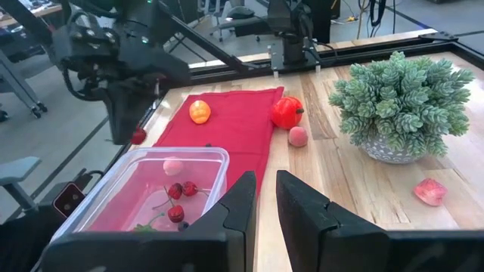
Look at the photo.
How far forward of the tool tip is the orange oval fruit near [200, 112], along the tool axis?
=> approximately 40.4 centimetres
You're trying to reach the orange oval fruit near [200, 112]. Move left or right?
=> left
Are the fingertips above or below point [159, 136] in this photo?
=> below
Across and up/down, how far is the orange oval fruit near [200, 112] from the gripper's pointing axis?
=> 10.0 centimetres to the left and 7.6 centimetres down
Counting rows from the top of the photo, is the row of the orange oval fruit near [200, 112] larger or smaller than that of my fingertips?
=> smaller
